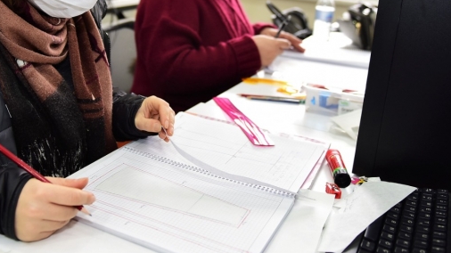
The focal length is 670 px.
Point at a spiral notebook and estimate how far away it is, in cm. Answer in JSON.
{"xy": [200, 193], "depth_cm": 91.4}
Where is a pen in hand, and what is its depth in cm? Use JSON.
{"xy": [22, 164], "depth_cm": 86.5}
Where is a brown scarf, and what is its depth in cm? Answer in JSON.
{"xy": [45, 44], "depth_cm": 108.7}
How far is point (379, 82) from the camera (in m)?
1.015
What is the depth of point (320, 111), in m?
1.340
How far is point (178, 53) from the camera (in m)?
1.644
